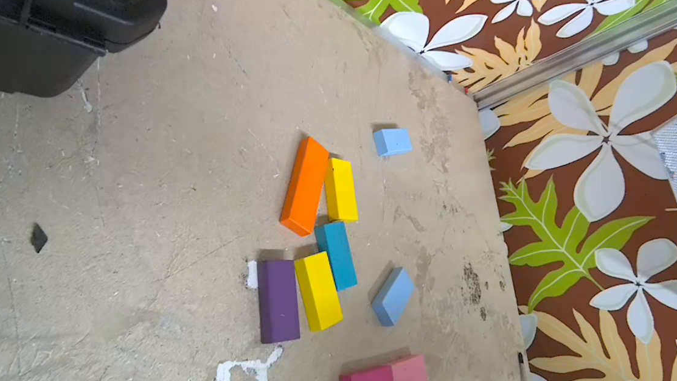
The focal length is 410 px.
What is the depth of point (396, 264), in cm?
47.8
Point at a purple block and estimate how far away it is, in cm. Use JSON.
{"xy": [276, 272], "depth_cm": 33.0}
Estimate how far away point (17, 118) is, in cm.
23.9
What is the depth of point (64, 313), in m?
0.23
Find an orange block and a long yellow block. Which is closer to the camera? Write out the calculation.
Orange block: at (300, 209), depth ≈ 36.7 cm
Long yellow block: at (340, 181), depth ≈ 41.7 cm
Compare the depths: 36.7 < 41.7
Closer to the camera: orange block
